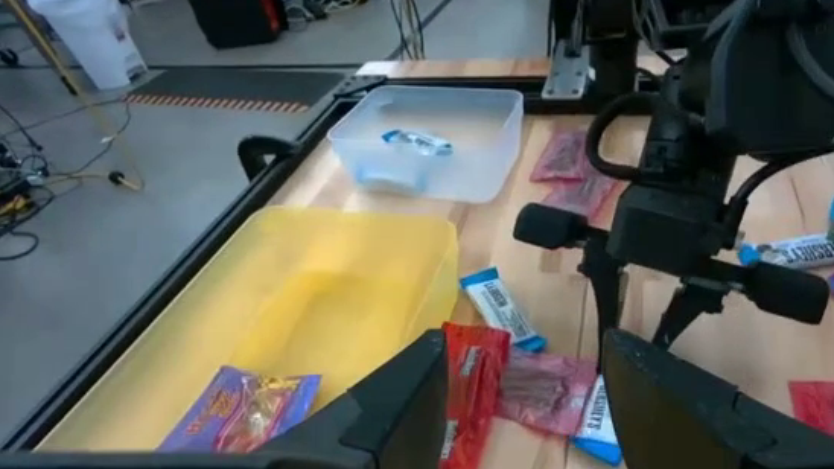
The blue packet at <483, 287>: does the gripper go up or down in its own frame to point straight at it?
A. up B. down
B. down
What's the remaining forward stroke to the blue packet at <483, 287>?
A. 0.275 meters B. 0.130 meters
A. 0.275 meters
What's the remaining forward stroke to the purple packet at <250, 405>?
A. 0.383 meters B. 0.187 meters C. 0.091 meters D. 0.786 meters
B. 0.187 meters
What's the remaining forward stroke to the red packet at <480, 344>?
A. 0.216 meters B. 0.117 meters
A. 0.216 meters
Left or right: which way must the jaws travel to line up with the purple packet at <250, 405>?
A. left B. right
A. left
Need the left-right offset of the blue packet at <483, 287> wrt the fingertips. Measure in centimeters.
Left 1.0 centimeters.
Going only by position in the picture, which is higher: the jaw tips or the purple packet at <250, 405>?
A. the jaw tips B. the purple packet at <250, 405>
A. the jaw tips
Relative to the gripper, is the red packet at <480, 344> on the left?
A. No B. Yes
B. Yes
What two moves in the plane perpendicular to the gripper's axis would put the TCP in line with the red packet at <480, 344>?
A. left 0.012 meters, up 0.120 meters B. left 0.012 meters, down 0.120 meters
B. left 0.012 meters, down 0.120 meters
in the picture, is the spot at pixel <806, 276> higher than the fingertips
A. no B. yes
B. yes
